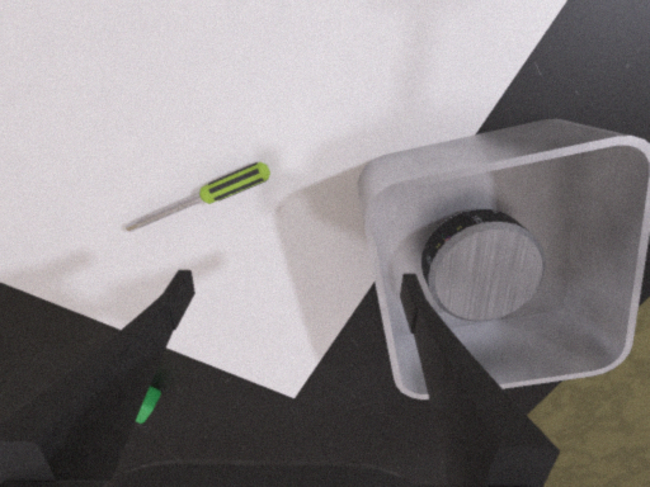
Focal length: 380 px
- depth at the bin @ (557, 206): 28.8 cm
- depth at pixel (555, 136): 22.3 cm
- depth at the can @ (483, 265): 27.2 cm
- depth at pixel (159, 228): 30.6 cm
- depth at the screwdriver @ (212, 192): 27.6 cm
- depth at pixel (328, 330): 34.6 cm
